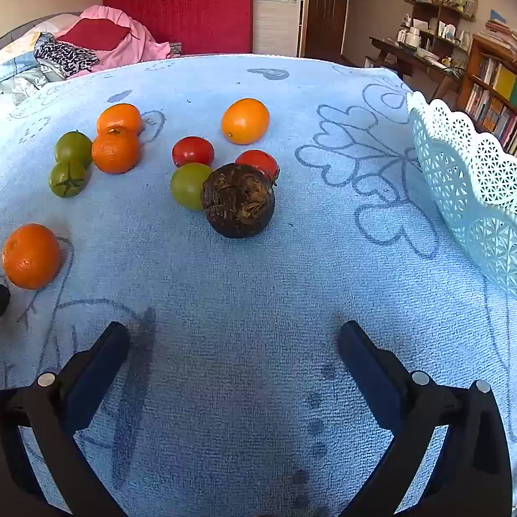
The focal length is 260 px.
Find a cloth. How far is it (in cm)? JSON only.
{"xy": [233, 411], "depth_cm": 9.1}
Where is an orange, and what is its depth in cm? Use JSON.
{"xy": [30, 256], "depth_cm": 10.5}
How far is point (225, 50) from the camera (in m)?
2.228
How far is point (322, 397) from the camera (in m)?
0.092
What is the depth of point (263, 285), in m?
0.124
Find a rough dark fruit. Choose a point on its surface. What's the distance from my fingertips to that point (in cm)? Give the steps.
Where the fingertips would meet: at (233, 323), depth ~ 12.9 cm
Rough dark fruit: at (237, 196), depth ~ 12.0 cm
Forward = object depth - fingertip depth = 12.0 - 12.9 = -0.9 cm
Right of the fingertips ~ 0.2 cm
Down from the fingertips ~ -6.3 cm
Total distance = sqrt(forward**2 + right**2 + down**2) = sqrt((-0.9)**2 + 0.2**2 + (-6.3)**2) = 6.4 cm
